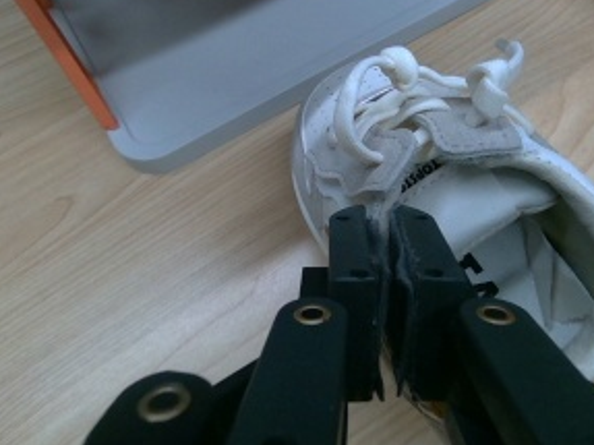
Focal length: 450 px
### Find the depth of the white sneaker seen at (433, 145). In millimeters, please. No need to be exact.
134

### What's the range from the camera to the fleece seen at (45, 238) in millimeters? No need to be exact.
not visible

